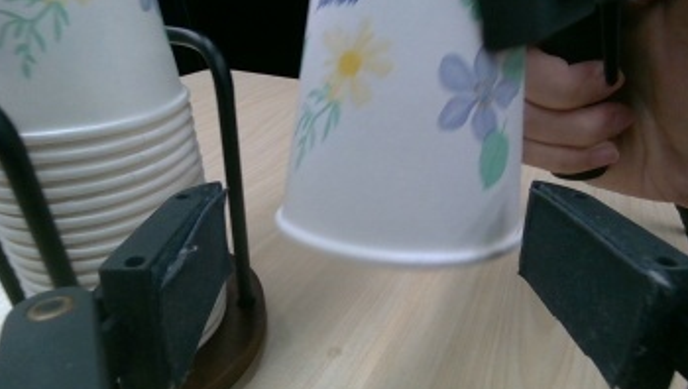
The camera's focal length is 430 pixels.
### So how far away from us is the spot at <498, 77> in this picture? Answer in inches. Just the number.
3.8

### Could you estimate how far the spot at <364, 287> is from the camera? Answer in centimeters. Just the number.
22.9

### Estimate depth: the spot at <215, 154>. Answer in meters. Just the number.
0.377

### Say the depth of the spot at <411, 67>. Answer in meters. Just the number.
0.093

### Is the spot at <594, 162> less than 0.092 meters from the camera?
no

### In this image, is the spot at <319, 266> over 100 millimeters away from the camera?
yes

